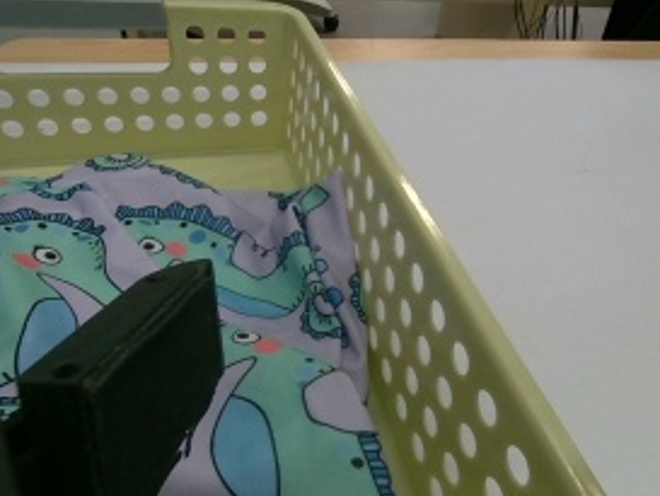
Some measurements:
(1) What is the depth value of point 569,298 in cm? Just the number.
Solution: 24.8
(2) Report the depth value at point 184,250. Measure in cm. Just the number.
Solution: 22.2
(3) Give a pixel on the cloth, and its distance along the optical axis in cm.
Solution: 245,274, 21.9 centimeters
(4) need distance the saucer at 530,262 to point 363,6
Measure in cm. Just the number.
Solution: Not in frame
